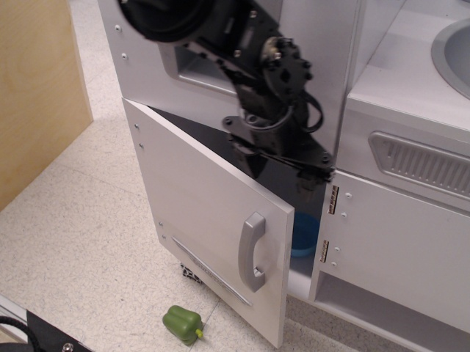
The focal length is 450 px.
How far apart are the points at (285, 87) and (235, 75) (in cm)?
4.1
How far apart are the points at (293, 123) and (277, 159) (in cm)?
4.8
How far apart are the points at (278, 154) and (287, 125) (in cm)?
3.0
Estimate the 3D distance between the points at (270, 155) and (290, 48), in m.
0.091
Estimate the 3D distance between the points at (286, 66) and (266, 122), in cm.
5.1
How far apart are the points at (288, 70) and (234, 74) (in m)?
0.044
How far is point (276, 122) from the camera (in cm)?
32.1
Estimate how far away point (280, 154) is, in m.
0.358
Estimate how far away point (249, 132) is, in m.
0.379
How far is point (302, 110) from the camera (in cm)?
35.3
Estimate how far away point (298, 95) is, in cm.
31.5
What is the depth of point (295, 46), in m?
0.306
